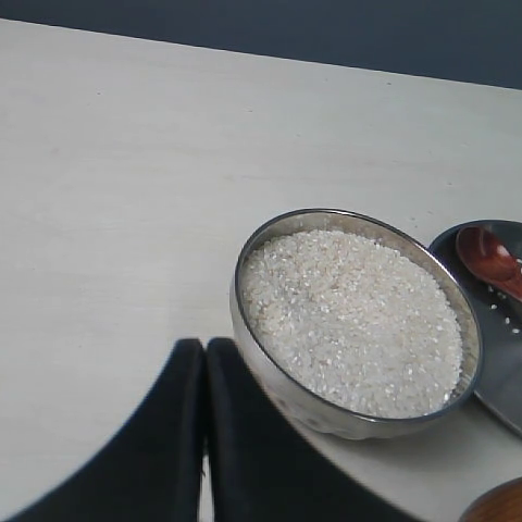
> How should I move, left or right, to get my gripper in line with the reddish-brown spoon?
right
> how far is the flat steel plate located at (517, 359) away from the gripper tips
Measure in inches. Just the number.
12.6
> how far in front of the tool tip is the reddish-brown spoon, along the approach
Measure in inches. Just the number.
10.4
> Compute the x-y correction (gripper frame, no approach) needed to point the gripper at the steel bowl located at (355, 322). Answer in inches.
3.3 to the right, 3.0 down
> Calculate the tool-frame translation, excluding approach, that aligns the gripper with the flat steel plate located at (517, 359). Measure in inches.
8.2 to the right, 5.1 down
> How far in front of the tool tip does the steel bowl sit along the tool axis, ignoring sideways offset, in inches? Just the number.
6.2
